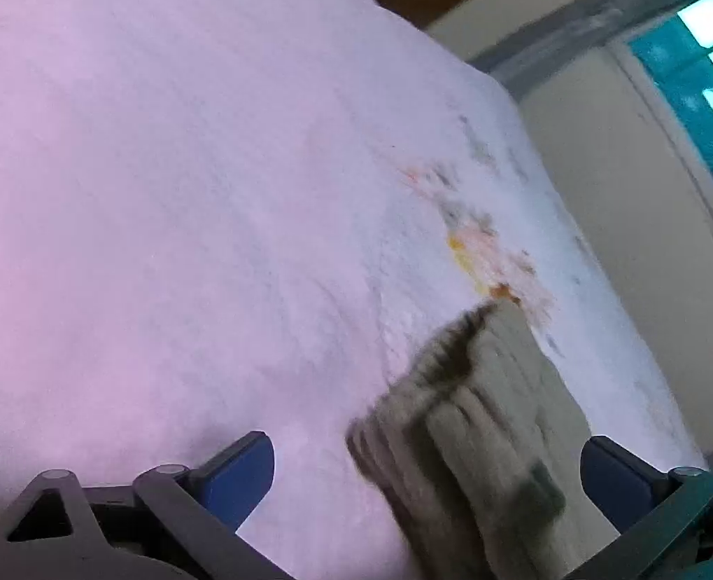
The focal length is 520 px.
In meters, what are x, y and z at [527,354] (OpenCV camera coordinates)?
(0.066, 0.025, 0.194)

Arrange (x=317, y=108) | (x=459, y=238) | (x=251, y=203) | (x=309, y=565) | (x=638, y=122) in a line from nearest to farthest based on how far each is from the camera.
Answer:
(x=309, y=565) → (x=251, y=203) → (x=317, y=108) → (x=459, y=238) → (x=638, y=122)

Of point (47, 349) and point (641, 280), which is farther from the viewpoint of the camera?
point (641, 280)

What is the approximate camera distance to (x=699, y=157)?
1.513 meters

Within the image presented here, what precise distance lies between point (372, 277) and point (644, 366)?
0.893 metres

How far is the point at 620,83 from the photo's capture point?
61.79 inches

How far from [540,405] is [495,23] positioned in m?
1.846

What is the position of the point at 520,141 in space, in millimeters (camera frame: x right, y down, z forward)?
(358, -337, 1102)

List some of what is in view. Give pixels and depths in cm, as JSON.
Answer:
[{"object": "pants", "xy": [478, 449], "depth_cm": 14.6}]

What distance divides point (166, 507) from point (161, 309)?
6.9 cm

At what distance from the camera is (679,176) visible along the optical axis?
1.541 metres

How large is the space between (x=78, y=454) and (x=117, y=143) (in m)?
0.101

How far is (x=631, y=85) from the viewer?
1.557m

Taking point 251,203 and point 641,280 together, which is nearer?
point 251,203

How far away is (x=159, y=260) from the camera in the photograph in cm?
14.8

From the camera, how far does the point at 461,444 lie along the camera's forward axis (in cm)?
14.7

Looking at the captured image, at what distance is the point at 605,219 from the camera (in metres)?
1.655

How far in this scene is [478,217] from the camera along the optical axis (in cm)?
48.9
